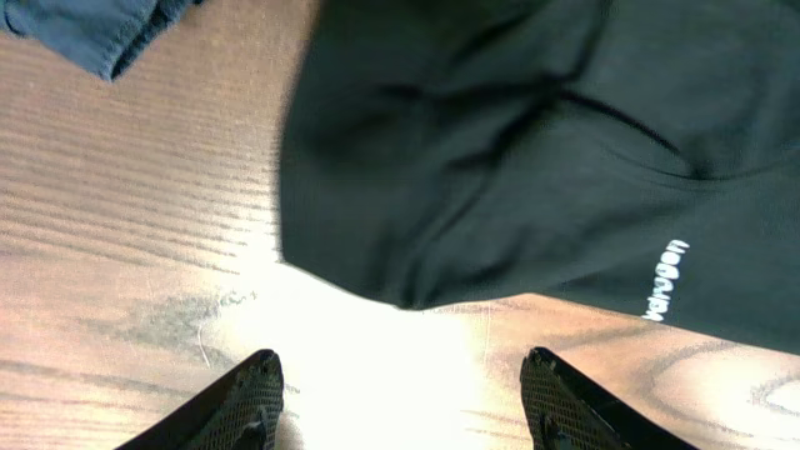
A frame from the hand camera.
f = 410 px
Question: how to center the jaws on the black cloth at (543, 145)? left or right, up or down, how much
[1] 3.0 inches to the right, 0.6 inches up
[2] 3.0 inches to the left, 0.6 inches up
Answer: 1

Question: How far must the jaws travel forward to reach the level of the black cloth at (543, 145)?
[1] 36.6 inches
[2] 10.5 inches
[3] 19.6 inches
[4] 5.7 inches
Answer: 4

